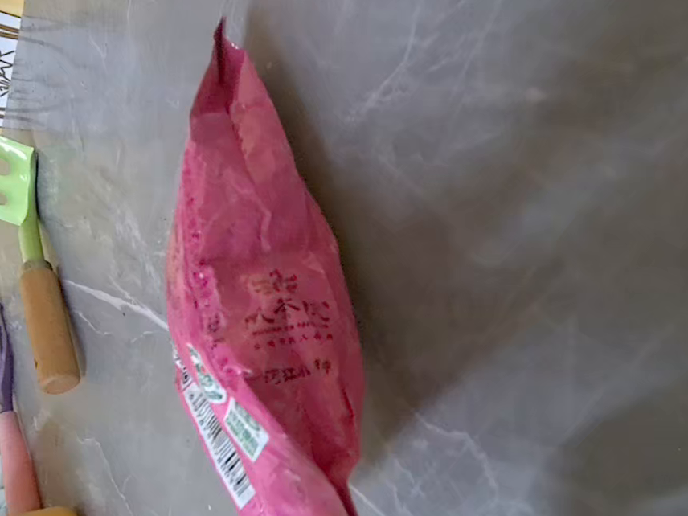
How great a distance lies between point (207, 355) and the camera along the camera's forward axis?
0.366 feet

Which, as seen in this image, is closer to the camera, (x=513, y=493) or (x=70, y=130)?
(x=513, y=493)

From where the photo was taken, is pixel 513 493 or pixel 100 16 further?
pixel 100 16

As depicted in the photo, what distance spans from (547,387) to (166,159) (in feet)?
0.599

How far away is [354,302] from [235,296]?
42 millimetres

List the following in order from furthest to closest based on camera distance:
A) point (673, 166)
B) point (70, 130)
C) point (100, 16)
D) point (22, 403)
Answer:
point (22, 403) → point (70, 130) → point (100, 16) → point (673, 166)

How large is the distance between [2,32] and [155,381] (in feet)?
1.114

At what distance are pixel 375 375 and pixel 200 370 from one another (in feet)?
0.154

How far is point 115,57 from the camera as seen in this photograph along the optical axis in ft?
0.892

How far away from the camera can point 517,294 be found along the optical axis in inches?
4.36

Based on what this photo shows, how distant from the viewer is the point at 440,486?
126 millimetres

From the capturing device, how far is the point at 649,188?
93 mm

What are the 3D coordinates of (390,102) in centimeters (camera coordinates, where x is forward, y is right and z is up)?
(13.6, 1.1, 3.4)

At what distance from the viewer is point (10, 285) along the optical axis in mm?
496

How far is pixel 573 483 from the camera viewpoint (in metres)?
0.102

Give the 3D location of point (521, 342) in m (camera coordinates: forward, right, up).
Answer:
(0.110, 0.036, -0.017)

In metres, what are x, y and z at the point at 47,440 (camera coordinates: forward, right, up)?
(0.426, -0.243, -0.140)

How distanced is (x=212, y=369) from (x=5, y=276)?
0.494 m

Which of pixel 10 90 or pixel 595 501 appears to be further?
pixel 10 90

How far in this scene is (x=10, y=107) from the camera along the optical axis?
446 mm

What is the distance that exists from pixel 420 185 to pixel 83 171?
0.254 metres

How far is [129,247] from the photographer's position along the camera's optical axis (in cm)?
26.9

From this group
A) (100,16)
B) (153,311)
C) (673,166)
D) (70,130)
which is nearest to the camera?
(673,166)
